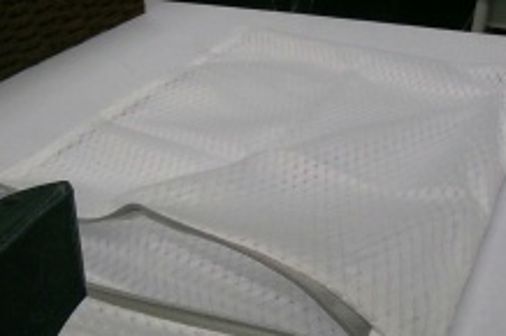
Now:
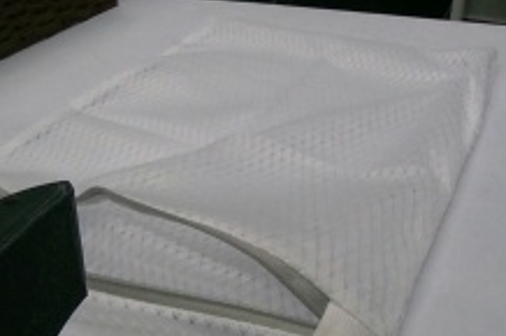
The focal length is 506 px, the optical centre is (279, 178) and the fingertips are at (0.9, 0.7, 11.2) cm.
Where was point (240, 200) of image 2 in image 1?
[275, 218]
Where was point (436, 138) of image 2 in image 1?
[473, 158]
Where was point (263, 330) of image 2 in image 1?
out of view
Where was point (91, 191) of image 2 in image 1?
[127, 207]
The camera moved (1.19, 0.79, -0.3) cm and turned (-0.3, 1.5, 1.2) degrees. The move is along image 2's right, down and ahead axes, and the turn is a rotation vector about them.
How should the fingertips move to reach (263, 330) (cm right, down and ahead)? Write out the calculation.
Match in image 1: out of view, so can't triangulate
Depth by eye ≈ 20.0 cm
Right of the camera = (x - centre x) × depth / focal length = (263 - 279) × 20.0 / 506 = -0.6 cm
Down from the camera = (y - centre y) × depth / focal length = (330 - 178) × 20.0 / 506 = 6.0 cm
From the fingertips = (right, down, depth) - fingertips = (-0.6, 6.0, 20.0) - (0.9, 0.7, 11.2) = (-1.5, 5.3, 8.8) cm
Would the fingertips close on that exact spot? no
